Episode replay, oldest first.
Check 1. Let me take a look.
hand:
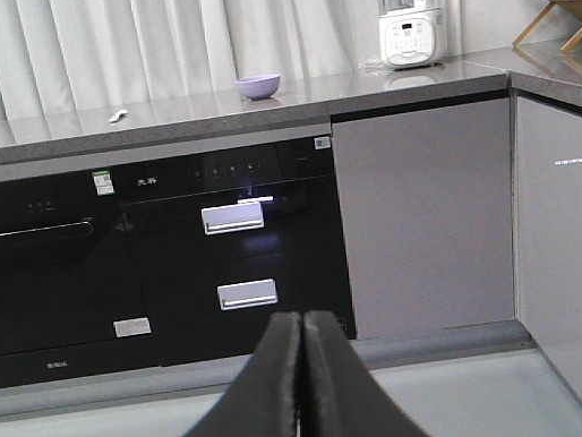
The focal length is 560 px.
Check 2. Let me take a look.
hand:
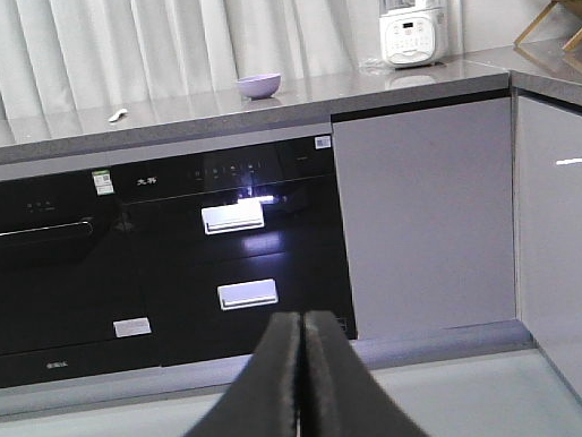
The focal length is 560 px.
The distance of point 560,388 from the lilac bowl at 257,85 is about 1.15 m.
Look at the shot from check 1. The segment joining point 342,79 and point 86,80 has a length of 0.93 m.
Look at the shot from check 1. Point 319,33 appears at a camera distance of 1.98 m.
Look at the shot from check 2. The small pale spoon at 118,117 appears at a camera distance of 1.64 m.
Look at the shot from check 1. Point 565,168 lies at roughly 1.18 m from the camera.
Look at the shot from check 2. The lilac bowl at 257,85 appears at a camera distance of 1.56 m.
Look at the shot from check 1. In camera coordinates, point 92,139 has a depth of 1.45 m.
